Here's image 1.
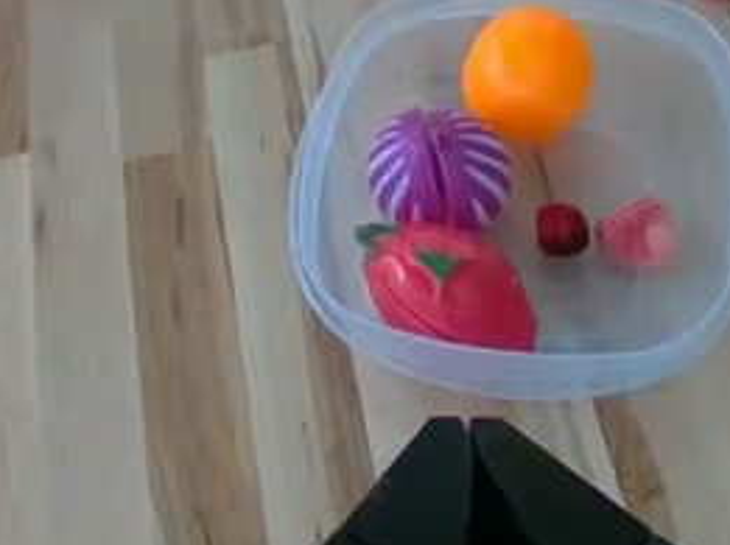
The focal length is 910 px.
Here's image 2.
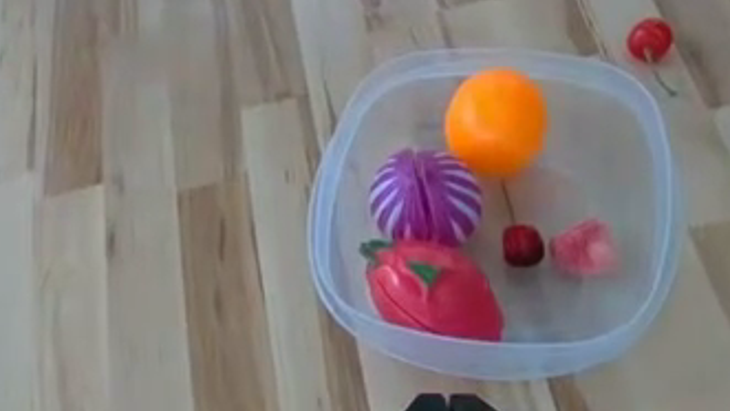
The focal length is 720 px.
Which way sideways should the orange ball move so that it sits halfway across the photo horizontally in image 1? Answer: left
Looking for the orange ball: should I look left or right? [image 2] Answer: right
